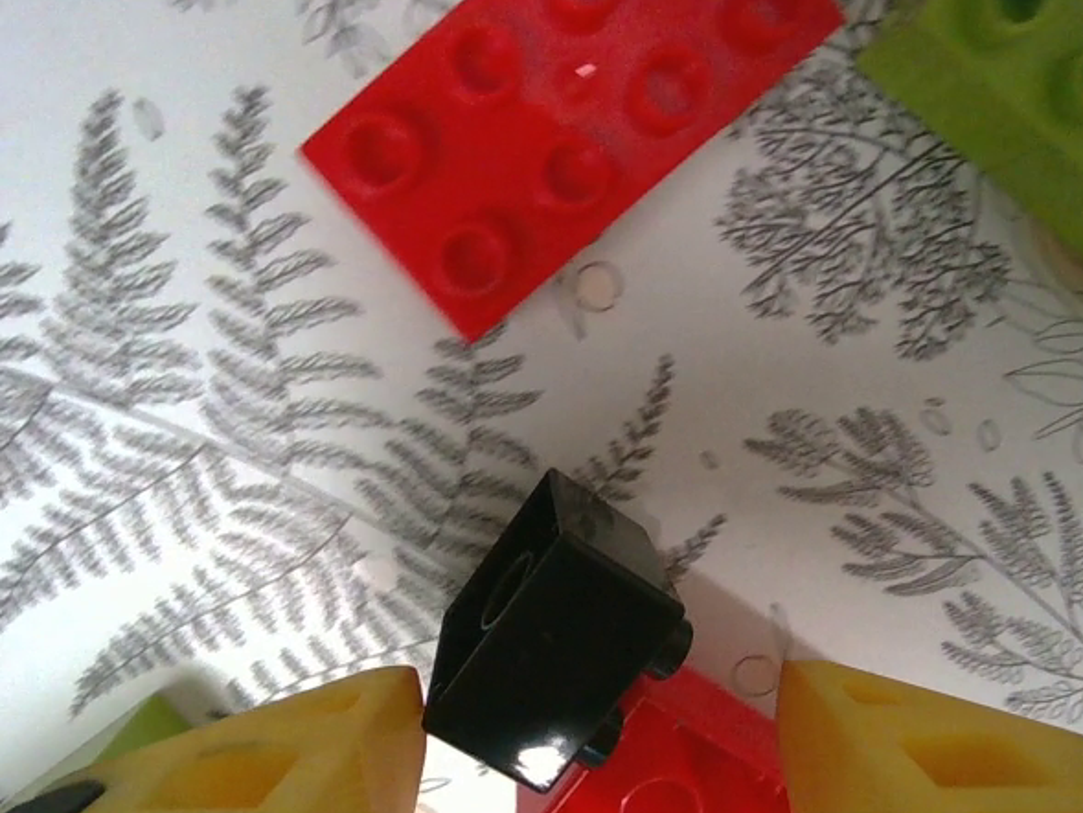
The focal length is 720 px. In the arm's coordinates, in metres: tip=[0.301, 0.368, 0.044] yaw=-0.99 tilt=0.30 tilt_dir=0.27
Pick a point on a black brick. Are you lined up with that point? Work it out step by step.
Black brick: at (561, 646)
Where the gripper would land: (602, 697)
Gap right in the picture ≈ -0.005 m
Gap up in the picture ≈ 0.012 m
Picture right, in the arm's axes = (cos(yaw), sin(yaw)) = (cos(-0.99), sin(-0.99)) = (0.549, -0.836)
Picture up, in the arm's axes = (-sin(yaw), cos(yaw)) = (0.836, 0.549)
Move = gap right × picture right + gap up × picture up = -0.005 × (0.549, -0.836) + 0.012 × (0.836, 0.549) = (0.007, 0.011) m
New position = tip + move = (0.301, 0.368) + (0.007, 0.011) = (0.308, 0.379) m
Length of the move = √(0.007² + 0.011²) = 0.013 m
Lined up (within 0.02 m)? 0.013 < 0.02, so yes
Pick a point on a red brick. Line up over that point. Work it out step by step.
Red brick: at (672, 802)
Where the gripper would land: (602, 697)
Gap right in the picture ≈ 0.011 m
Gap up in the picture ≈ -0.023 m
Picture right, in the arm's axes = (cos(yaw), sin(yaw)) = (cos(-0.99), sin(-0.99)) = (0.549, -0.836)
Picture up, in the arm's axes = (-sin(yaw), cos(yaw)) = (0.836, 0.549)
Move = gap right × picture right + gap up × picture up = 0.011 × (0.549, -0.836) + (-0.023) × (0.836, 0.549) = (-0.013, -0.022) m
New position = tip + move = (0.301, 0.368) + (-0.013, -0.022) = (0.288, 0.346) m
Length of the move = √((-0.013)² + (-0.022)²) = 0.026 m
Lined up before the move (within 0.02 m)? 0.026 ≥ 0.02, so no
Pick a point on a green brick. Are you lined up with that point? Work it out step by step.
Green brick: at (1058, 113)
Where the gripper would land: (602, 697)
Gap right in the picture ≈ 0.062 m
Gap up in the picture ≈ 0.076 m
Picture right, in the arm's axes = (cos(yaw), sin(yaw)) = (cos(-0.99), sin(-0.99)) = (0.549, -0.836)
Picture up, in the arm's axes = (-sin(yaw), cos(yaw)) = (0.836, 0.549)
Move = gap right × picture right + gap up × picture up = 0.062 × (0.549, -0.836) + 0.076 × (0.836, 0.549) = (0.098, -0.010) m
New position = tip + move = (0.301, 0.368) + (0.098, -0.010) = (0.399, 0.358) m
Length of the move = √(0.098² + (-0.010)²) = 0.099 m
Lined up (within 0.02 m)? 0.099 ≥ 0.02, so no
